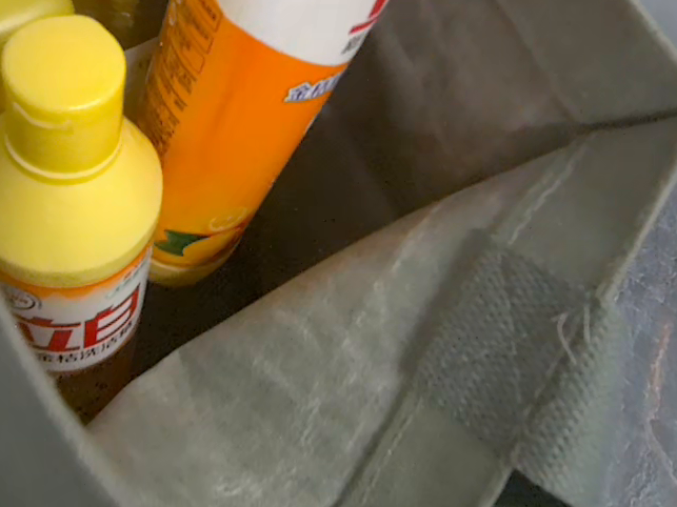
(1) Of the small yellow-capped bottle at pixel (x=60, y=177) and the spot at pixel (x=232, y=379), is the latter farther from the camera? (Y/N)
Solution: Y
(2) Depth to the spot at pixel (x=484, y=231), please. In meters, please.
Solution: 0.209 meters
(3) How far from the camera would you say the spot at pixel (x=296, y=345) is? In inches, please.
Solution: 8.1 inches
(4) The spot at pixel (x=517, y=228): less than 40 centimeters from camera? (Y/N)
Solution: Y
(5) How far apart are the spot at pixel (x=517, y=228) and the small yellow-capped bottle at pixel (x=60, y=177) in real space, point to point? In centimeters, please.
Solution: 12.3 centimeters
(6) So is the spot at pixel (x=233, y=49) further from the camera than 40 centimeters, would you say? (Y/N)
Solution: N
